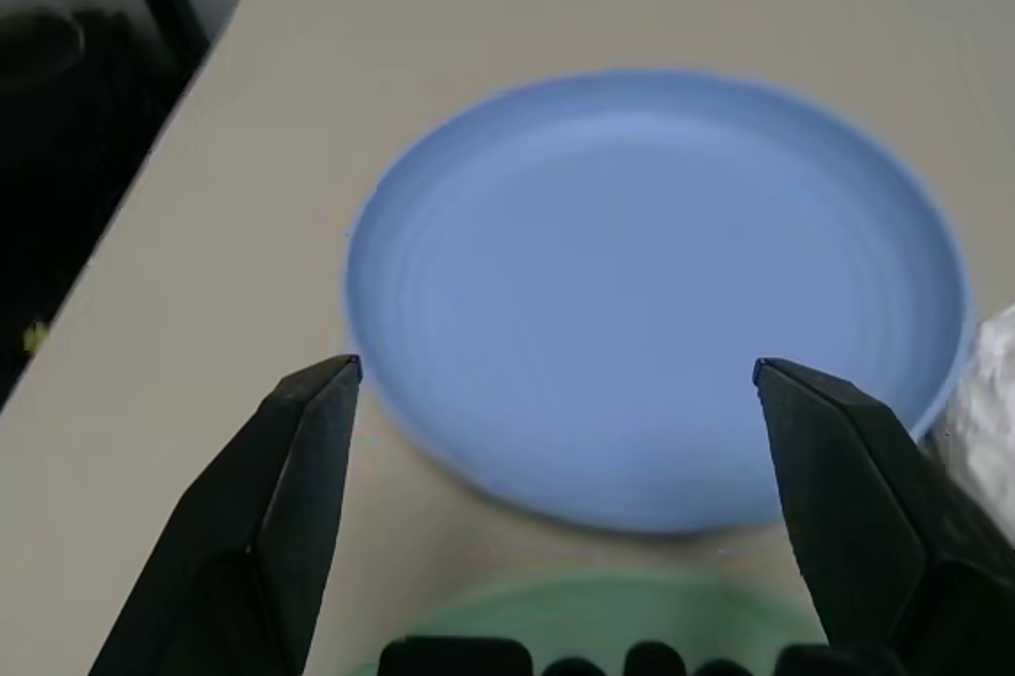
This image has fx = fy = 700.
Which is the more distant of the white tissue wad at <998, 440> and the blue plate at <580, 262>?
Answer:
the blue plate
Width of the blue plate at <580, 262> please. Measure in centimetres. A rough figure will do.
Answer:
about 18 centimetres
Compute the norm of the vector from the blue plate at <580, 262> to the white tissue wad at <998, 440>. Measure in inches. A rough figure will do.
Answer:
about 5 inches
